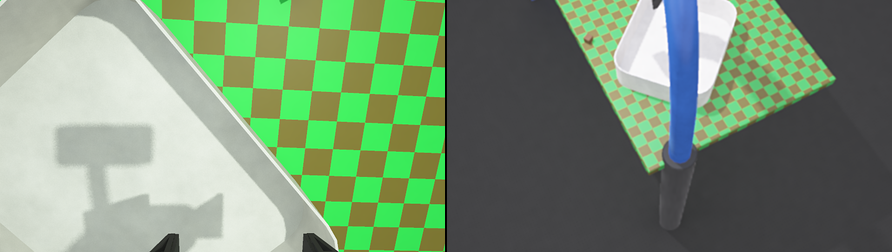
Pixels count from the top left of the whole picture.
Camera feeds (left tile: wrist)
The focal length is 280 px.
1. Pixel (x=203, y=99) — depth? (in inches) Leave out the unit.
10.6
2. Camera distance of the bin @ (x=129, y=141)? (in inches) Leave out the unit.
10.8
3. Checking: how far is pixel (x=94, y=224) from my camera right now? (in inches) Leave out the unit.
11.5
